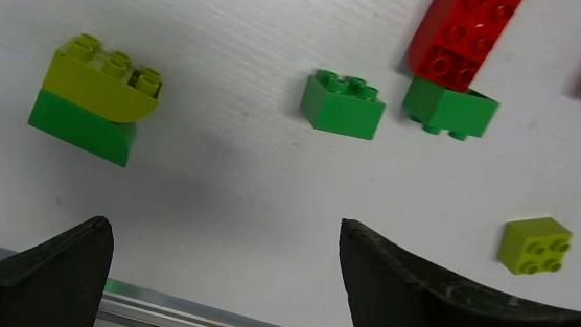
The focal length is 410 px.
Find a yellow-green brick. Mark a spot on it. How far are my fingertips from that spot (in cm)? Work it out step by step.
Where the fingertips would meet: at (224, 227), depth ≈ 14.9 cm
Yellow-green brick: at (535, 244), depth ≈ 26.0 cm
Forward = object depth - fingertip depth = 26.0 - 14.9 = 11.1 cm
Right of the fingertips ≈ 19.5 cm
Down from the fingertips ≈ 2.4 cm
Total distance = √(forward² + right² + down²) = √(11.1² + 19.5² + 2.4²) = 22.6 cm
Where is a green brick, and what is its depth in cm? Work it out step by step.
Position in the image: (338, 104)
Edge pixels: (304, 95), (382, 114)
Span in pixels = √((382 - 304)² + (114 - 95)²) = 80 px
Real span ≈ 4.0 cm
Depth = focal length · real span / span in pixels = 410 · 4.0 / 80 = 20.5 cm
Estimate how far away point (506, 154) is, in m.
0.250
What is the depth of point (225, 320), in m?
0.304
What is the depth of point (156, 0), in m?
0.193
